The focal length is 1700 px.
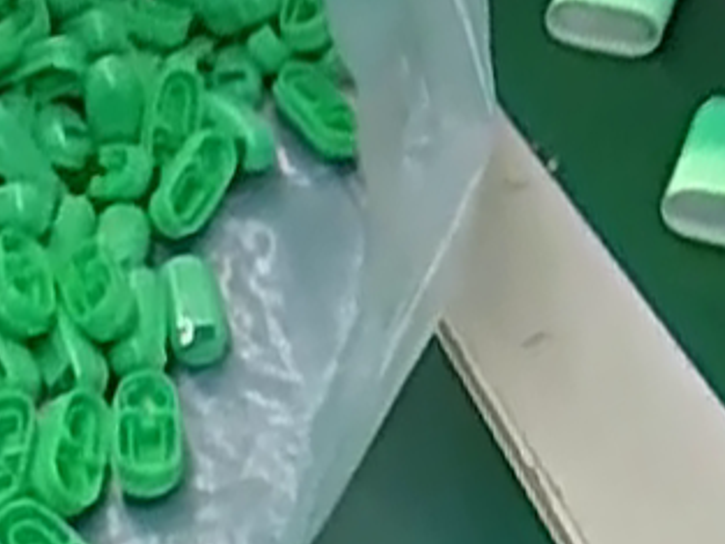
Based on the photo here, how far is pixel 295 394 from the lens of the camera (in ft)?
1.308

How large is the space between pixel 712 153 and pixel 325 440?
15.2 centimetres

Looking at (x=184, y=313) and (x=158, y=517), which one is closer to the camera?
(x=158, y=517)

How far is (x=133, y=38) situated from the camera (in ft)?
1.595

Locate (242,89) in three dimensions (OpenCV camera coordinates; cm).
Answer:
(-3.5, -5.3, 48.6)

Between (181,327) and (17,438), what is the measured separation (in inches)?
2.01

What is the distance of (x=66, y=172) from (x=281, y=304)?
0.068m

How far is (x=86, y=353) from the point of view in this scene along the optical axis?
1.280ft

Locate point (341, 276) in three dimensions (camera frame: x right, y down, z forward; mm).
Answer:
(-5, 1, 420)

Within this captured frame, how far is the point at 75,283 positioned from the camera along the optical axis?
40.0 cm

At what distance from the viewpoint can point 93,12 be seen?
0.481 meters

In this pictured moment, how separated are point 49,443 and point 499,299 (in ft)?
0.371

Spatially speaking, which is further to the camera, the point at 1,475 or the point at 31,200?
the point at 31,200

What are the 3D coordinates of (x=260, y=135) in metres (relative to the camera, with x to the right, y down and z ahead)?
(-0.028, -0.038, 0.471)

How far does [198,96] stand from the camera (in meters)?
0.471

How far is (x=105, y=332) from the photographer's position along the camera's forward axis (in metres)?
0.394

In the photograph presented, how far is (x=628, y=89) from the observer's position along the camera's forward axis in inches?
20.66

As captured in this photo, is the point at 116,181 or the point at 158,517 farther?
the point at 116,181

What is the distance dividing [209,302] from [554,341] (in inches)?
3.29

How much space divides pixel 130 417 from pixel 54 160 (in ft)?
0.284

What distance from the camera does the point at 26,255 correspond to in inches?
15.93
